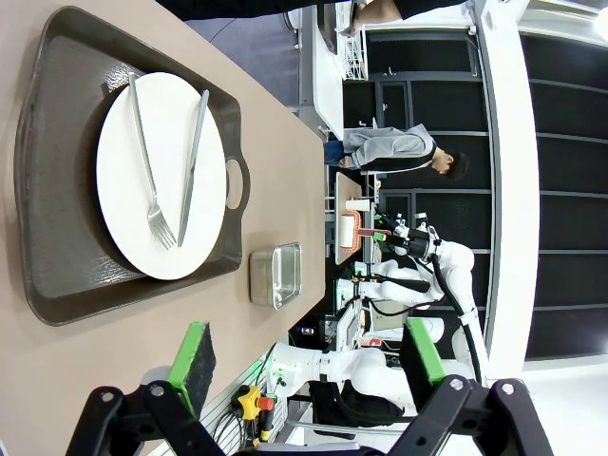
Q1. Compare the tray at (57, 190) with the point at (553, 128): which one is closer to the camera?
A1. The tray at (57, 190).

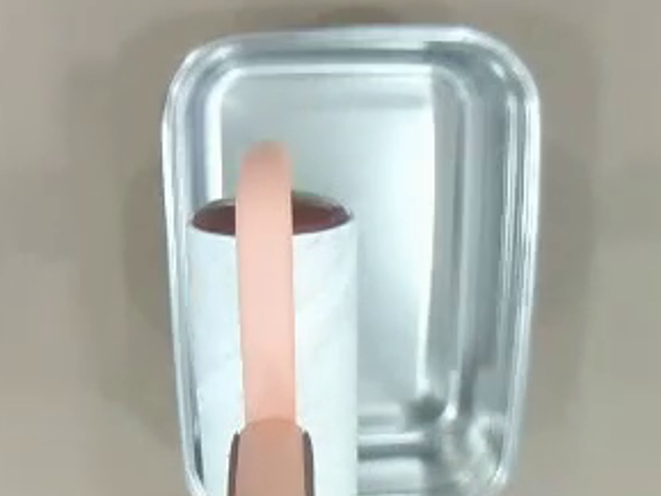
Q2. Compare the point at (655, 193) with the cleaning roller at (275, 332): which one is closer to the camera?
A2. The cleaning roller at (275, 332).

